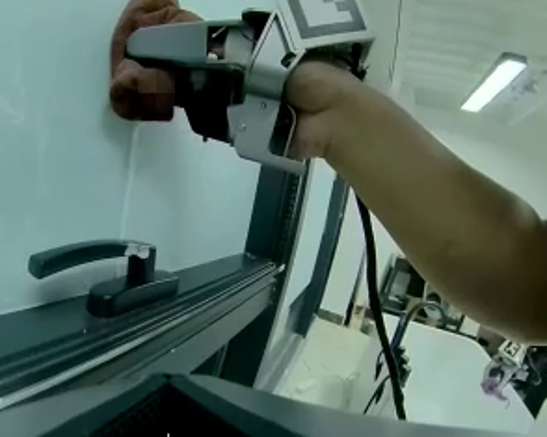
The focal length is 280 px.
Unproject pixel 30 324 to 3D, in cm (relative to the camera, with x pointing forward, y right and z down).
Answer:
(14.6, -17.4, 8.0)

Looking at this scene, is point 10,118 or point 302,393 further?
point 302,393

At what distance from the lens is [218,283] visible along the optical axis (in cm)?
39.1

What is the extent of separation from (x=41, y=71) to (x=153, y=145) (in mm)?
147

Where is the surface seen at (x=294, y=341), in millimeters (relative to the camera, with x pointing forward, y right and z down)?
(2200, 208, 966)

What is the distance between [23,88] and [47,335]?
0.616ft

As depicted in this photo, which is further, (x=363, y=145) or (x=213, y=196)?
(x=213, y=196)

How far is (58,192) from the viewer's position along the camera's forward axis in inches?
7.15

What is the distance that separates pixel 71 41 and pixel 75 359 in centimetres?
25.3

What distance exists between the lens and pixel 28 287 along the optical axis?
0.162 metres

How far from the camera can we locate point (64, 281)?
196 millimetres

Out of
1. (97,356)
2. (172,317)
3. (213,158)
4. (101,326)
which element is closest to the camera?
(97,356)

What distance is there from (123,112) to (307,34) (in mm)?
162

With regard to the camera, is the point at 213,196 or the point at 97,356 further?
the point at 213,196

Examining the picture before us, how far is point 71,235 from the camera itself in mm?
200

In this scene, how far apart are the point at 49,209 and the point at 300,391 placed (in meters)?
2.016

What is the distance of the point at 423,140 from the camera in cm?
21.8

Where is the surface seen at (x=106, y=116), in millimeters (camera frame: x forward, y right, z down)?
(219, -145, -99)

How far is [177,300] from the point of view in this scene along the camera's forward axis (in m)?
0.287

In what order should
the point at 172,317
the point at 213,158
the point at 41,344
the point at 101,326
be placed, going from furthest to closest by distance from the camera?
1. the point at 213,158
2. the point at 172,317
3. the point at 101,326
4. the point at 41,344

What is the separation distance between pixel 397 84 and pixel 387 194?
368.5 cm

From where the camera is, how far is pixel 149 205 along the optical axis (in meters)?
0.300

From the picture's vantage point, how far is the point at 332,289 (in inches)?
127.76
